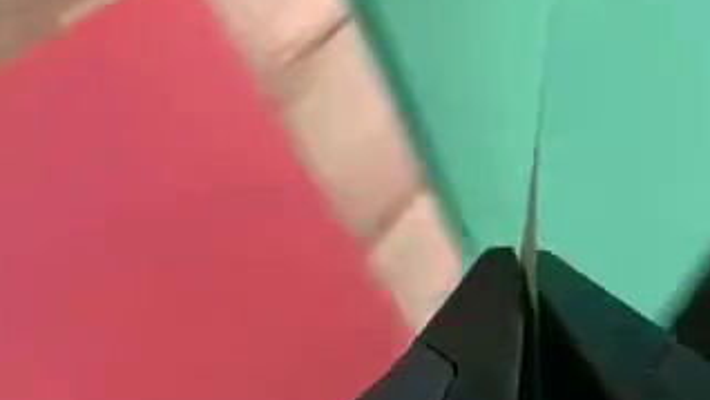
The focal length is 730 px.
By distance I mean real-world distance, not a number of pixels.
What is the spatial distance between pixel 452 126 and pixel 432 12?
5.3 centimetres

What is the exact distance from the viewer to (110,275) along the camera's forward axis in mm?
221

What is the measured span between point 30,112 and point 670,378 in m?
0.188

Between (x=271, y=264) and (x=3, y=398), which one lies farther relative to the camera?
(x=271, y=264)

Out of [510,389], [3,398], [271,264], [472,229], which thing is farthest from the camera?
[472,229]

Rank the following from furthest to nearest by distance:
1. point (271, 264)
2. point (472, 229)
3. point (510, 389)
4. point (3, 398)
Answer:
point (472, 229)
point (271, 264)
point (3, 398)
point (510, 389)

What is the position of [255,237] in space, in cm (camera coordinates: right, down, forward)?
(-3.3, 1.3, 25.6)

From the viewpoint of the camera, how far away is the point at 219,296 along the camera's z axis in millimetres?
245

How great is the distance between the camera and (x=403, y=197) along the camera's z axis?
309mm

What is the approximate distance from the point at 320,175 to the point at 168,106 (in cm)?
6.5

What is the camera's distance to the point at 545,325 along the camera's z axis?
0.267ft

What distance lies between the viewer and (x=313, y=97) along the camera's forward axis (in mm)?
277

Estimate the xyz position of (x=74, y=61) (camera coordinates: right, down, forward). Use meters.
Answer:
(-0.078, -0.039, 0.215)

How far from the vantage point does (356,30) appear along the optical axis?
29.3 centimetres

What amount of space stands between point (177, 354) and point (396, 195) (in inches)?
4.43

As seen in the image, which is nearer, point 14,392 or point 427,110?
point 14,392

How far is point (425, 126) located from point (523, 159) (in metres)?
0.079

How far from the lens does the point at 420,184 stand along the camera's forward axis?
0.316 metres

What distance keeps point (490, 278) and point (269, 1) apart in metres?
0.197

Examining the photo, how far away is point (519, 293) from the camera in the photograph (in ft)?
0.278

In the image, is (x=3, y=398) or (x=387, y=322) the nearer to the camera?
(x=3, y=398)

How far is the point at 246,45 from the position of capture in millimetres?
257

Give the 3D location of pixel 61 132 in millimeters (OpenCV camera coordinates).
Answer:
(-80, -19, 212)
